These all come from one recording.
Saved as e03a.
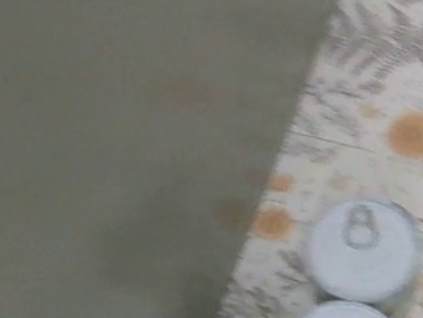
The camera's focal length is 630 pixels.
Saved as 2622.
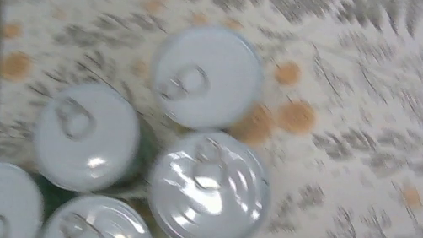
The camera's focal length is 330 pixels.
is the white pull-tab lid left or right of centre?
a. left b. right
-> a
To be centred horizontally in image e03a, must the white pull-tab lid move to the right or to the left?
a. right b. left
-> b
